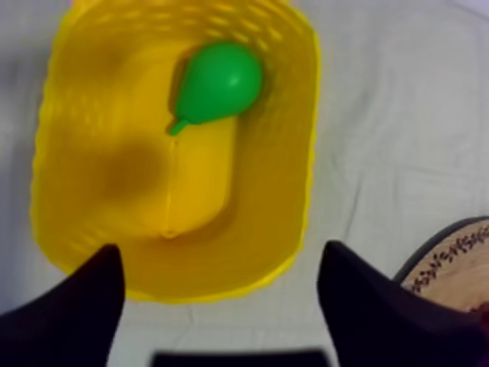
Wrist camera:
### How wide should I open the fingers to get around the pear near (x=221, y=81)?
7.2 cm

